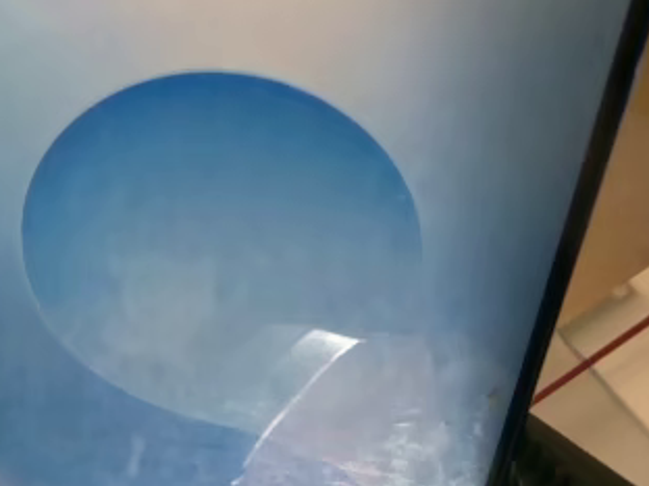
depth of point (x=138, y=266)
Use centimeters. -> It's roughly 7.4 cm from the lens.
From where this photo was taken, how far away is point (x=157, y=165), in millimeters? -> About 69 mm.
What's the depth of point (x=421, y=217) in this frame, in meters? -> The depth is 0.075 m.
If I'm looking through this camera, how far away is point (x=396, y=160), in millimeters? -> About 71 mm.
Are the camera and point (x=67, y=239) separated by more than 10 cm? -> No
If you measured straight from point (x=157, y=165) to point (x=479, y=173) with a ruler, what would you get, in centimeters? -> My estimate is 3.4 cm.
